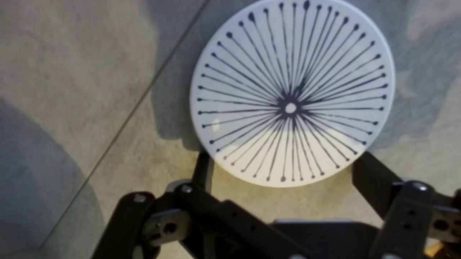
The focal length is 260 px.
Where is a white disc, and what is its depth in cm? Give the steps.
Location: (292, 94)
Opposite edges: (189, 93), (394, 93)
Size in the image = 394 - 189 = 205 px
True size ≈ 10.0 cm
Distance from the camera = focal length × true size / size in the image = 260 × 10.0 / 205 = 12.7 cm
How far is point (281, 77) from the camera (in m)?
0.13
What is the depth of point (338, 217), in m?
0.18
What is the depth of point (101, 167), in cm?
16.0
